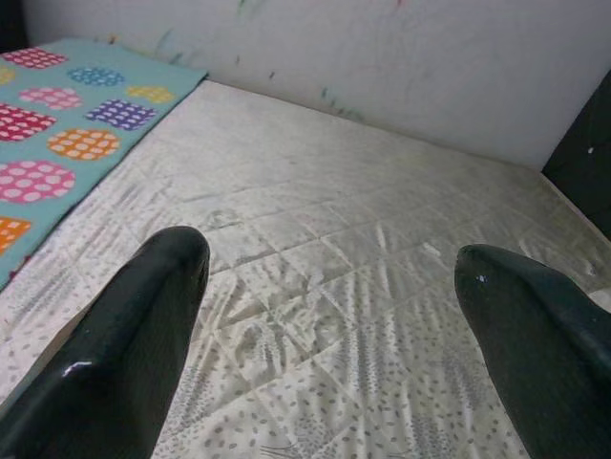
**Question:** I'm wondering how far the point at [132, 186] is from the point at [85, 160].
(A) 108 mm (B) 55 mm
**Answer:** (A)

**Question:** Is distance camera to the point at [132, 186] smaller than 2000 mm?
(A) Yes (B) No
**Answer:** (A)

**Question:** is the point at [400, 50] nearer to camera compared to the point at [85, 160]
(A) Yes (B) No
**Answer:** (B)

**Question:** How far away does the point at [503, 173] sit from the point where this was shot?
(A) 1221 mm (B) 1805 mm (C) 558 mm (D) 825 mm
**Answer:** (A)

**Question:** the depth at the point at [339, 362]?
(A) 815 mm (B) 503 mm
**Answer:** (B)

